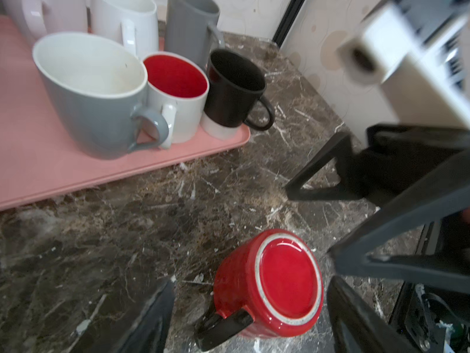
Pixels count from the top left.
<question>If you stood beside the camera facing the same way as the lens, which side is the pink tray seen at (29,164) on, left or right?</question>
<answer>Left.</answer>
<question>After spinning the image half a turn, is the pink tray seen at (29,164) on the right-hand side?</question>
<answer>Yes.</answer>
